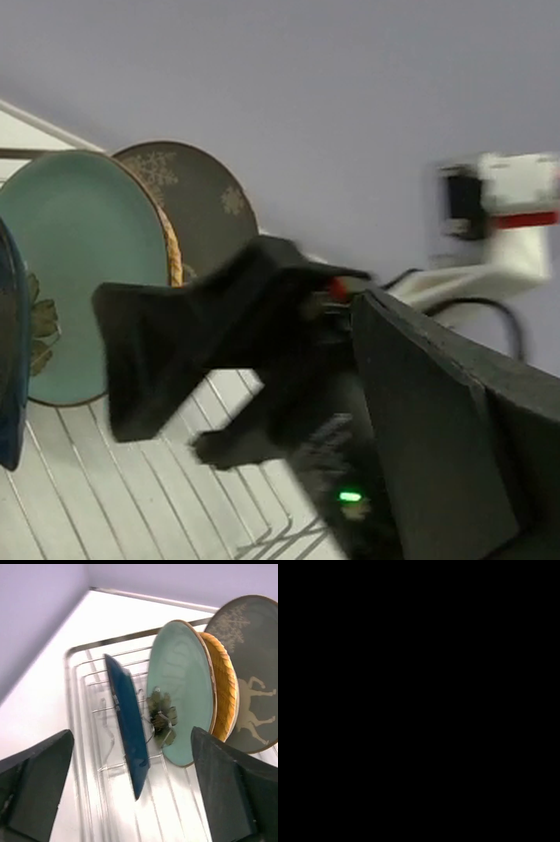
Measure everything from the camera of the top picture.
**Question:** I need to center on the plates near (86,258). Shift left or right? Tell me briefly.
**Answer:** left

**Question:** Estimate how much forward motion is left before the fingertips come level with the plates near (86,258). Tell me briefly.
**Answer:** 8.3 inches in the pointing direction.

